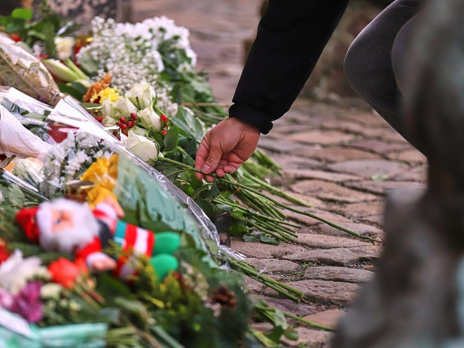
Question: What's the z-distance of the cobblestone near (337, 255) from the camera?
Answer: I'd estimate 206.1 centimeters.

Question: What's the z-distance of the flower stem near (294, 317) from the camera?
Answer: I'd estimate 165.5 centimeters.

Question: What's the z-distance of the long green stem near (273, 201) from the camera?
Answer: I'd estimate 199.0 centimeters.

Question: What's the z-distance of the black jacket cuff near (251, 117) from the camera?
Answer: I'd estimate 188.7 centimeters.

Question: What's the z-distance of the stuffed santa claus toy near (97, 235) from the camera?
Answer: I'd estimate 146.6 centimeters.

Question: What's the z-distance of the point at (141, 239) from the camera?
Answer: I'd estimate 149.8 centimeters.

